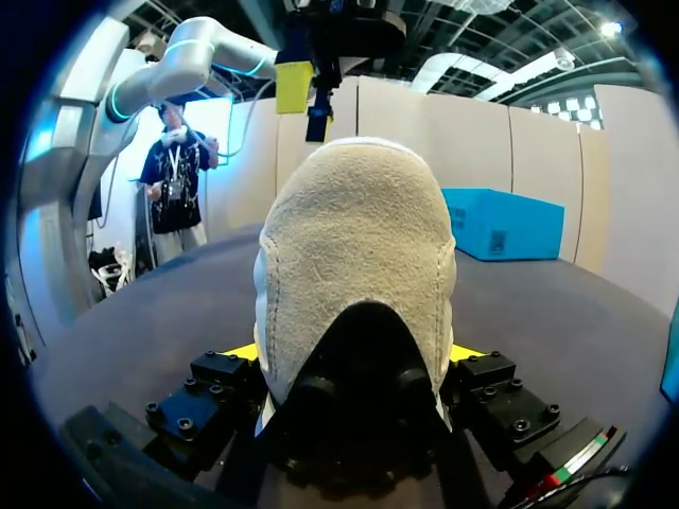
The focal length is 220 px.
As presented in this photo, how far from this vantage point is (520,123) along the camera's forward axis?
4.378ft

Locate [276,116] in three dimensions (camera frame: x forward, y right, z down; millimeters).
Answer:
(1652, -717, -1333)

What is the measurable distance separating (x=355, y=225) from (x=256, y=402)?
0.266 ft

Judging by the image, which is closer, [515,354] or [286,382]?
[286,382]

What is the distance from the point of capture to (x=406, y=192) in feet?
0.243

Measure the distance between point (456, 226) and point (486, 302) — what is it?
0.290 metres

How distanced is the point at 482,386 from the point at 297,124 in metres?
2.057

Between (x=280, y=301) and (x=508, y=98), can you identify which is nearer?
(x=280, y=301)

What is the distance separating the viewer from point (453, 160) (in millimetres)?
1640

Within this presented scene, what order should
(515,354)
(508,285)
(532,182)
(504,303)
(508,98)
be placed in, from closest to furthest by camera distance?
(515,354), (504,303), (508,285), (532,182), (508,98)

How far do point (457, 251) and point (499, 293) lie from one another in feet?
0.708

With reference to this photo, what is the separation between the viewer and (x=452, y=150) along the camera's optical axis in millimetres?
1612

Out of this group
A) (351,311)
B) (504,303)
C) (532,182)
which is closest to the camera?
(351,311)

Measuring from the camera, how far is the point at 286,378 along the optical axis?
67 millimetres

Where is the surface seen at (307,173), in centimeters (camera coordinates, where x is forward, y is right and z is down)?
(7.5, -1.7, -3.2)

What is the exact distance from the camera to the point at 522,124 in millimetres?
1328

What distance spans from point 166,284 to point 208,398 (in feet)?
0.991

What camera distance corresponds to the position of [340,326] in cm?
6.2

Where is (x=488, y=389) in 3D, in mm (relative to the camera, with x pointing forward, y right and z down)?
(58, 47, 45)

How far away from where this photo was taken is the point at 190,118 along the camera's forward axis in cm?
120.8

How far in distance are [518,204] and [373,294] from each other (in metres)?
0.455

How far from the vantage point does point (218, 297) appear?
8.93 inches
